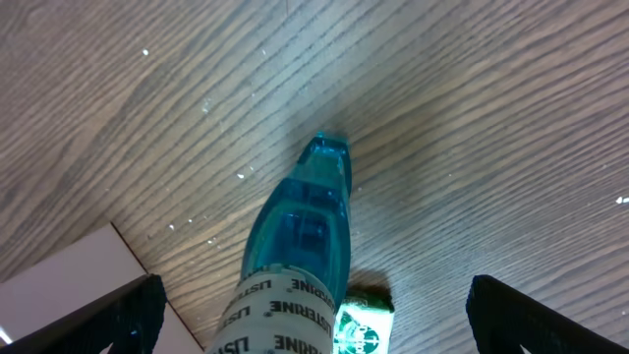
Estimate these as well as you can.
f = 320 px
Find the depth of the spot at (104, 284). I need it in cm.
23.2 cm
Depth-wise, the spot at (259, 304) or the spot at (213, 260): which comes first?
the spot at (259, 304)
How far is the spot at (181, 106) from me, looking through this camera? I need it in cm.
23.4 cm
